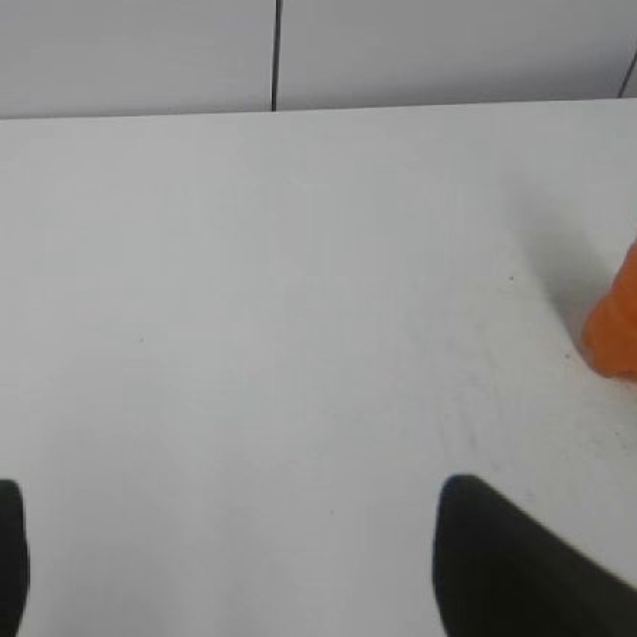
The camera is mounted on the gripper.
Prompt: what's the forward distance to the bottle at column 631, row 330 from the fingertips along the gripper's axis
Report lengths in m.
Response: 0.298

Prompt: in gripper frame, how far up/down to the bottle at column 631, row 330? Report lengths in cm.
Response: down: 8.2

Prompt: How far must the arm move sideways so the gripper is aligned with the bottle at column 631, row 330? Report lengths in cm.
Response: right: 24.4

